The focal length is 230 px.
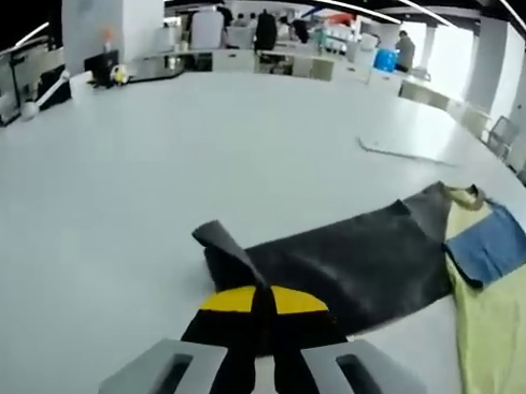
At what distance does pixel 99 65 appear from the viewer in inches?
60.85

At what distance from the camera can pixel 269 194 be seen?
273mm

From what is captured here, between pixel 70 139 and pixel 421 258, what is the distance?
0.671 metres

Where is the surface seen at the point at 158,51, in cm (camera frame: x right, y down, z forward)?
(-108.8, -150.7, 184.8)

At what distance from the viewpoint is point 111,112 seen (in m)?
0.481

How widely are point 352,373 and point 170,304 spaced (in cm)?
15.6

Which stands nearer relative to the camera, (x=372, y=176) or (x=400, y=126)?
(x=372, y=176)

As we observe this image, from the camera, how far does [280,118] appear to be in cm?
46.1

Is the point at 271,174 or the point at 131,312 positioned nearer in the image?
the point at 131,312

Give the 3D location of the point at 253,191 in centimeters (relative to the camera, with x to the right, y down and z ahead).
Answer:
(-1.2, -0.7, 27.6)

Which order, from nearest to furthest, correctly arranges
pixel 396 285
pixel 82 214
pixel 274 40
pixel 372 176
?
pixel 396 285 → pixel 82 214 → pixel 372 176 → pixel 274 40

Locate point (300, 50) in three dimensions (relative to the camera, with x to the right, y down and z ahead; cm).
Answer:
(45.5, -175.6, 229.7)

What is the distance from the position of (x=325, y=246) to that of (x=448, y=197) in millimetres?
264

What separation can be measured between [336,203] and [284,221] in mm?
76

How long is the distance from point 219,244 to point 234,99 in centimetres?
48.6

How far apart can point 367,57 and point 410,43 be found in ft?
8.154

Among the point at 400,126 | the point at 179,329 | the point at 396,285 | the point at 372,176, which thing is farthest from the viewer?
the point at 400,126

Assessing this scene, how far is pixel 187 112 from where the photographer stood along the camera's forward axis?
46.6 cm

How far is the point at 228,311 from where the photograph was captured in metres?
0.083

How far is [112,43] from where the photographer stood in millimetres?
1593

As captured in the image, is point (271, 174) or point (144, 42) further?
point (144, 42)

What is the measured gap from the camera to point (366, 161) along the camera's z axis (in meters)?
0.356

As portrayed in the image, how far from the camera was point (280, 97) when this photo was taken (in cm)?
58.9
